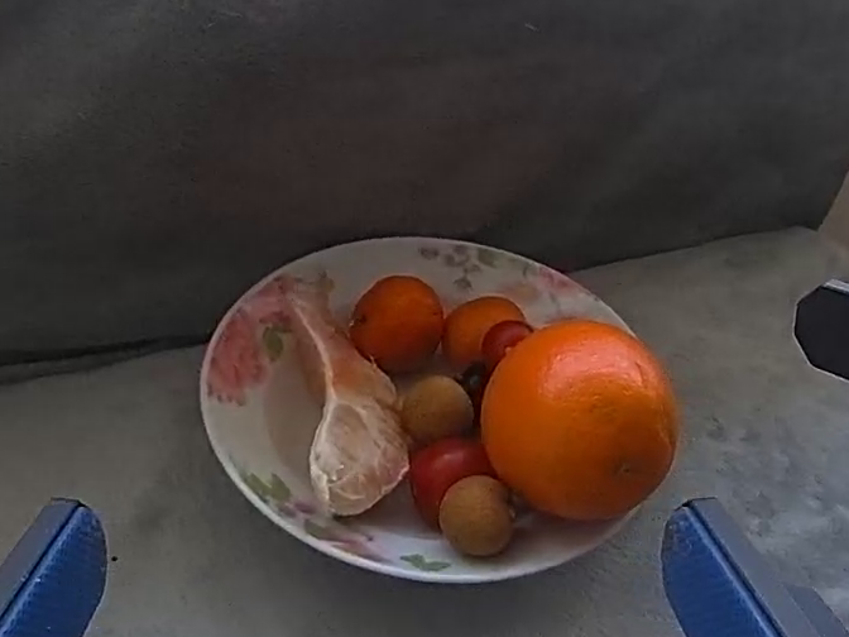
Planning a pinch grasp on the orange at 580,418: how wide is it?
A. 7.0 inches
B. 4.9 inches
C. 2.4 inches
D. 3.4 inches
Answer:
C.
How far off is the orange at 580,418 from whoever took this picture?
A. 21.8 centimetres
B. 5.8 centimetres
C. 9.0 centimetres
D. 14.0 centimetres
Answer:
A.
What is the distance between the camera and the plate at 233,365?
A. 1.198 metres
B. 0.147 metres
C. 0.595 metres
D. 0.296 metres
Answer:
D.
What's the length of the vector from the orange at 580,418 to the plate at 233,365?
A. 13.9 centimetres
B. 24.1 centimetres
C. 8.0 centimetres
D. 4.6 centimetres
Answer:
A.
